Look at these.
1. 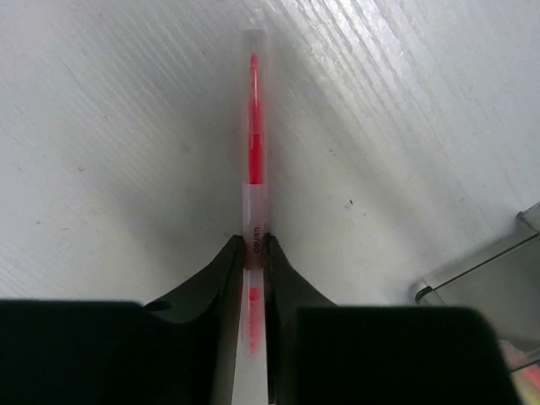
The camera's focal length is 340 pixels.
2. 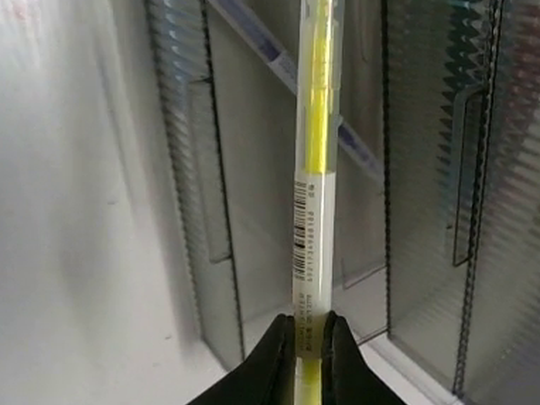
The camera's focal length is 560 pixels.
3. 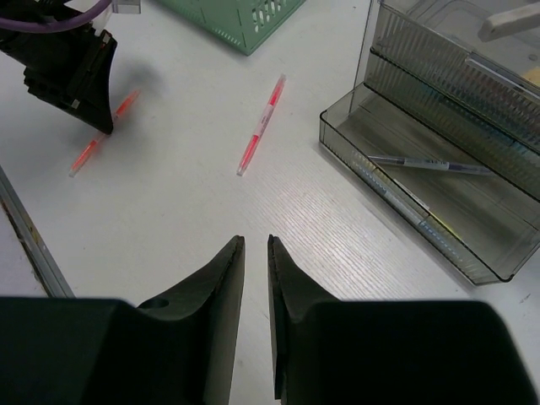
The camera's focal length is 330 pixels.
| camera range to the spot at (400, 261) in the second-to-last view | 0.25 meters |
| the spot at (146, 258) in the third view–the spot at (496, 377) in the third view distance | 0.39 meters |
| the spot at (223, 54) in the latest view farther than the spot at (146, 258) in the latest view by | 0.09 meters |
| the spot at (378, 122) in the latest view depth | 0.41 meters |
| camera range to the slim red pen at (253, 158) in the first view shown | 0.13 meters |
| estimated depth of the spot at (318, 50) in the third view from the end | 0.12 meters |
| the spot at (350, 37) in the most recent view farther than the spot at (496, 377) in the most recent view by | 0.43 meters |
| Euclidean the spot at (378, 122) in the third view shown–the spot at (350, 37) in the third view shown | 0.15 meters |
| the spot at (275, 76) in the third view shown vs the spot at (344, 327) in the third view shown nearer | The spot at (344, 327) in the third view shown |
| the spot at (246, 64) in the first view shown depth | 0.12 meters |
